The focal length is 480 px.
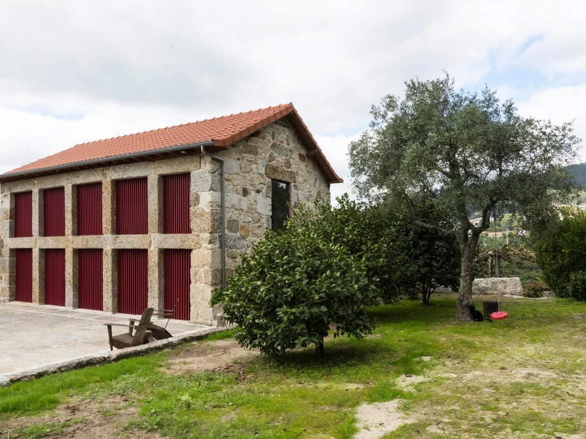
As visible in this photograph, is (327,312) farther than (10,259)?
No

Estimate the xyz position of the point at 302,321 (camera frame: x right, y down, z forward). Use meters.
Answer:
(0.14, 1.49, 6.95)

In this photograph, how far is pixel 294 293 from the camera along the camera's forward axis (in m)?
6.97

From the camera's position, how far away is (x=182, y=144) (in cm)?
1099

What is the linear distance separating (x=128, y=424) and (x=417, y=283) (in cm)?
1167

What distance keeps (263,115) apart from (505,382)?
8.87 m

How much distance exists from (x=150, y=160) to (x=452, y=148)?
7167 millimetres

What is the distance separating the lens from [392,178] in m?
11.3

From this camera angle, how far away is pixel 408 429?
4.64m

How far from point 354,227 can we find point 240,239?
272 centimetres

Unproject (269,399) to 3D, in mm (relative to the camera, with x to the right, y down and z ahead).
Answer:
(-271, 2101, 5560)

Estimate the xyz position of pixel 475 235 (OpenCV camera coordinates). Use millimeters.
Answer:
(4288, 366, 11251)

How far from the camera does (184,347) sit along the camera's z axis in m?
8.67

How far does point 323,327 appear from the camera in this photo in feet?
23.2

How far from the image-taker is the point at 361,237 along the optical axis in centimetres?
1145

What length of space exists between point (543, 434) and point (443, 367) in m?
2.64

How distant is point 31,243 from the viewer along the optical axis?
14630mm

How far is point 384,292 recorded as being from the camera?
38.4 ft

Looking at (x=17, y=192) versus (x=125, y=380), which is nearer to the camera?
(x=125, y=380)

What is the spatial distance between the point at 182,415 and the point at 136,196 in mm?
8285

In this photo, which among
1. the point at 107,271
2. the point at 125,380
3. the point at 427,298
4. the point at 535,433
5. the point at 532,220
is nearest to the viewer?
the point at 535,433

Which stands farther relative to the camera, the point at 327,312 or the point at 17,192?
the point at 17,192

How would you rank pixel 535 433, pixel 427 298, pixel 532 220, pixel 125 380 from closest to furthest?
pixel 535 433, pixel 125 380, pixel 532 220, pixel 427 298
